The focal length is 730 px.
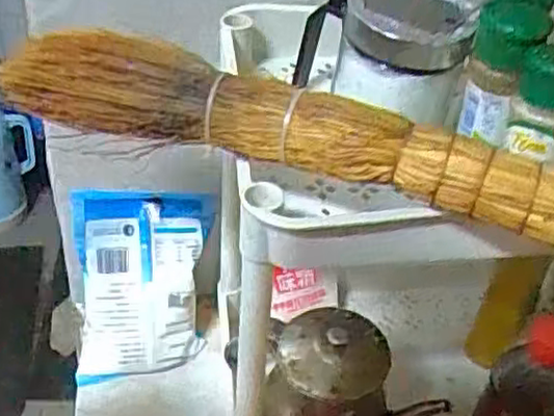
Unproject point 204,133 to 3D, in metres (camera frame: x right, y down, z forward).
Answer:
(-0.037, -0.037, 0.371)

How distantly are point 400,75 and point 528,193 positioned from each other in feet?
0.402

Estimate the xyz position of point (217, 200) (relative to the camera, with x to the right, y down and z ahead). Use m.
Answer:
(-0.049, -0.006, 0.611)

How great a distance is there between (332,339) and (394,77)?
20.4cm

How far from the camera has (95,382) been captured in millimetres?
633

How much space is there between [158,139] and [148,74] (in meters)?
0.036

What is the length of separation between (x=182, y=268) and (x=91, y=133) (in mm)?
250

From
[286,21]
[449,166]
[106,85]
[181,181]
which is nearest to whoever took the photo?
[449,166]

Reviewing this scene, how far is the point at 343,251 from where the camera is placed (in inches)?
14.85

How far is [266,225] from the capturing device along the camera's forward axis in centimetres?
35.9

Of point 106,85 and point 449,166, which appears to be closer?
point 449,166

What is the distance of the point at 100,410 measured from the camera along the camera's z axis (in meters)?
0.625

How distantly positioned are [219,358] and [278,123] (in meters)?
0.342

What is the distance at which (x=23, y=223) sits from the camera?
178.1 centimetres

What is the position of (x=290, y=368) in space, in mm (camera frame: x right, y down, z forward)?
(10, 116, 529)

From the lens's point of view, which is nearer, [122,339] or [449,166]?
[449,166]

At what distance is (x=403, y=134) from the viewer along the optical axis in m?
0.352

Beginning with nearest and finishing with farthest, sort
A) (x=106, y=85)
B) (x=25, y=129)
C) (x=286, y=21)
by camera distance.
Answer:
(x=106, y=85), (x=286, y=21), (x=25, y=129)

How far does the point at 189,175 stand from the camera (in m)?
0.589

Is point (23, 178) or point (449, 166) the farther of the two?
point (23, 178)

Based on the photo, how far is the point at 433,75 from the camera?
16.59 inches

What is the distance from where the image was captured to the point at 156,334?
2.067 ft

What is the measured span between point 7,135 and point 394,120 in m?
1.554
